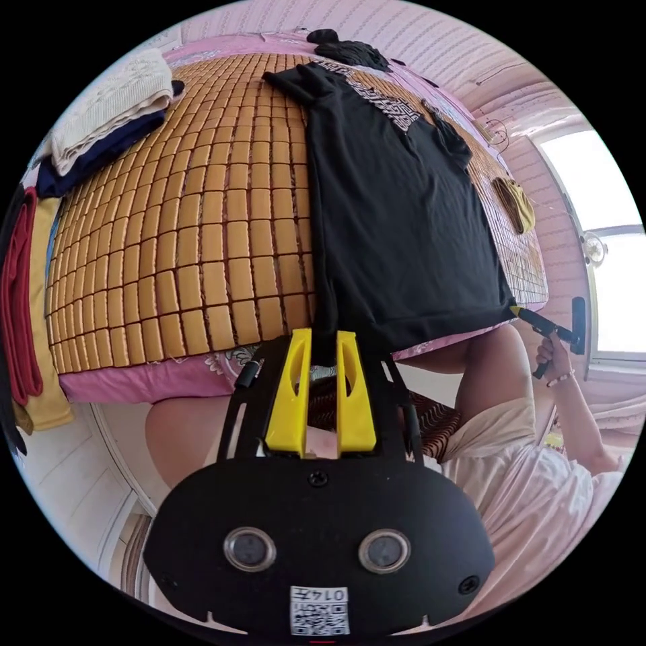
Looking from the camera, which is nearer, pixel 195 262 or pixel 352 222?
pixel 195 262

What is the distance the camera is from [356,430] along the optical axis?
6.5 centimetres

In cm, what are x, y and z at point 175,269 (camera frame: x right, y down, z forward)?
(-16.3, -6.5, 16.2)

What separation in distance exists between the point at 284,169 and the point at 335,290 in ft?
0.606

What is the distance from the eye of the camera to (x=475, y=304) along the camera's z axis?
32.3 cm

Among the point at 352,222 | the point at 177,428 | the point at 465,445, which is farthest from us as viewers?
the point at 465,445

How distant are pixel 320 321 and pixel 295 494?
17.9 centimetres

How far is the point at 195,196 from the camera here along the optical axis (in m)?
0.162

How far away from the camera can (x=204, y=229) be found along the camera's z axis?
0.559ft

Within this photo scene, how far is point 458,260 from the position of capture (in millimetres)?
304

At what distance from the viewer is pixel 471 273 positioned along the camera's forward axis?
1.051 ft

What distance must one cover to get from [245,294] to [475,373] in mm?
590

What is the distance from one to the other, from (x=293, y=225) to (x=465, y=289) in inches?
13.26

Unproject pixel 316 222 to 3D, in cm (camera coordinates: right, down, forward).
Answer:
(-1.0, -13.0, 20.8)

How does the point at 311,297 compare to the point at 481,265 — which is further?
the point at 481,265

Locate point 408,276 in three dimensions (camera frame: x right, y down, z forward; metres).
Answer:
(0.122, -0.077, 0.255)

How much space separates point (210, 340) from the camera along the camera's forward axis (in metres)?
0.179

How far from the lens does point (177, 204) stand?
155mm

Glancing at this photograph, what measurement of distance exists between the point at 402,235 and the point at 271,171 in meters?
0.211

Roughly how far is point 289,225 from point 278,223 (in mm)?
14

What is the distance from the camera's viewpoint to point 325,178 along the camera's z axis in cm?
20.8

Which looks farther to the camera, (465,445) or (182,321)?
(465,445)

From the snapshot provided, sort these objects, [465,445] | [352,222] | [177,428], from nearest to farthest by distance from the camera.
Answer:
[177,428], [352,222], [465,445]
